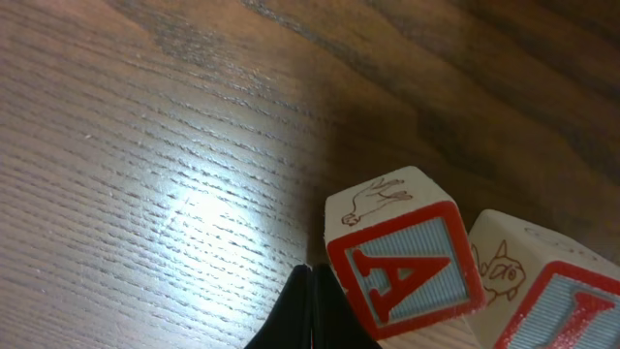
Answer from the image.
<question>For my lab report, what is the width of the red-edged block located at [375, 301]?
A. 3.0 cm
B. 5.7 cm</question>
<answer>A</answer>
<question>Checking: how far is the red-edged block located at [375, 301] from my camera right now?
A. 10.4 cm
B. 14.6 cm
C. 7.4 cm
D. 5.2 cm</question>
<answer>C</answer>
